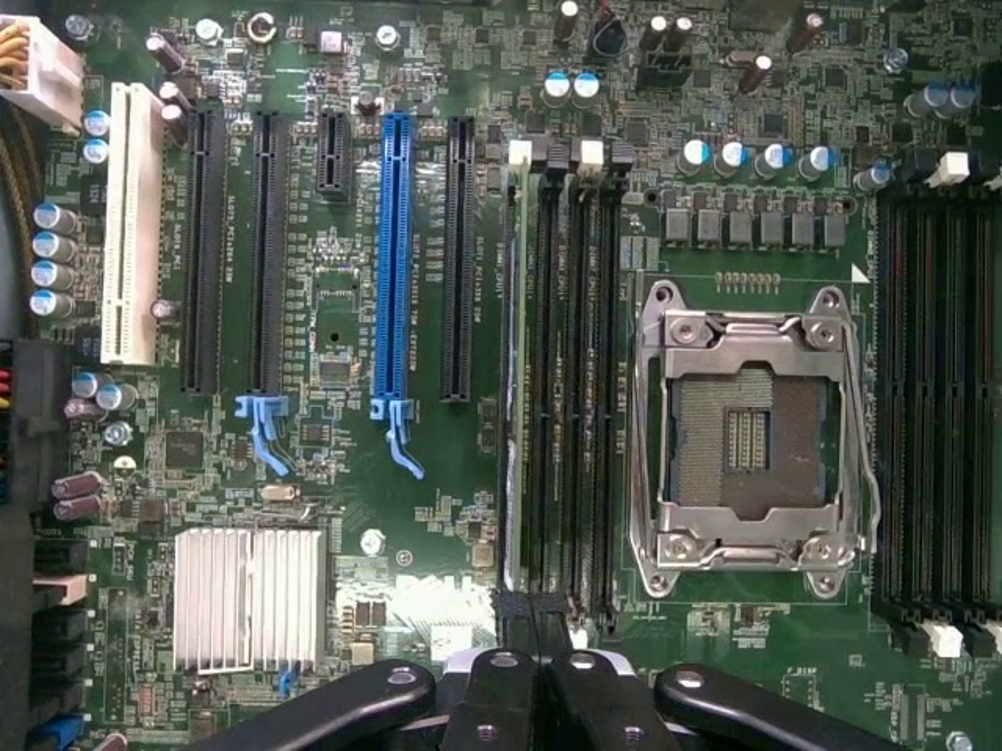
To slide the heatsink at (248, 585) until it touches the CPU socket, which way, right or left, must the heatsink be pushed as seen in the image?
a: left b: right
b
Moving the heatsink which way, left or right, would make it less off-centre in the picture?
a: left b: right
b
Sliding the CPU socket straight sideways out of the frame, which way is the shorter trip, right or left?
a: left b: right
b
